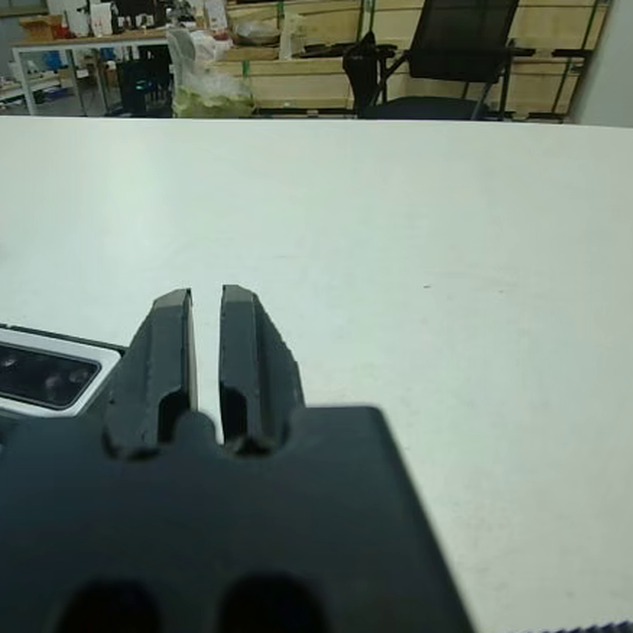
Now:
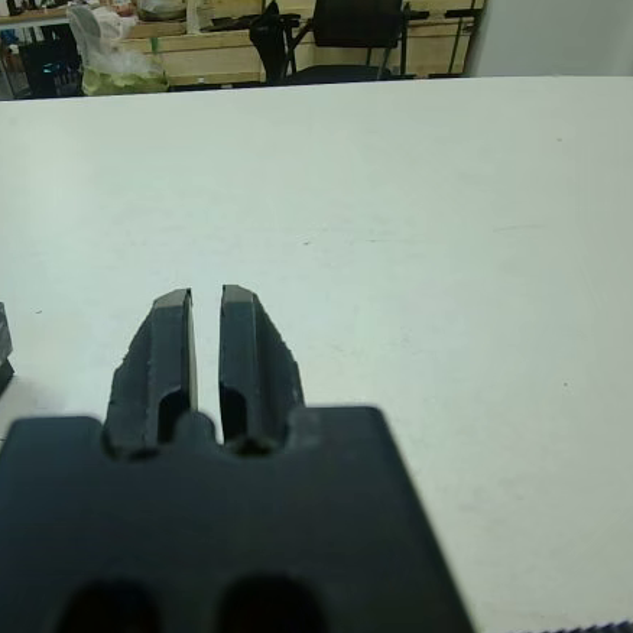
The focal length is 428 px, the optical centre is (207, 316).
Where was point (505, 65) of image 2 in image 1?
[614, 111]
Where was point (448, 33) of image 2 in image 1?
[554, 72]
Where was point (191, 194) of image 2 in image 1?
[299, 226]
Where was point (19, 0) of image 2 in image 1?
[122, 20]
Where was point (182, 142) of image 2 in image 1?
[286, 172]
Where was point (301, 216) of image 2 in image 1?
[417, 260]
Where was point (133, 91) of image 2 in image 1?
[220, 112]
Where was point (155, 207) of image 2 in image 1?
[263, 236]
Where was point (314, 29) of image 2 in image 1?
[410, 60]
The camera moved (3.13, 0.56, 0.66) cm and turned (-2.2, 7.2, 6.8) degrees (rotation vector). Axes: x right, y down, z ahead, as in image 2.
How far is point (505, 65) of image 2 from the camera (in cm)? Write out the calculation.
Match in image 1: (614, 111)
Lens distortion: too large to triangulate
Depth by eye ~ 202.3 cm
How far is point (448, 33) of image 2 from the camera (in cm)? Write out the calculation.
Match in image 1: (554, 72)
Lens distortion: too large to triangulate
Depth by eye ~ 207.5 cm
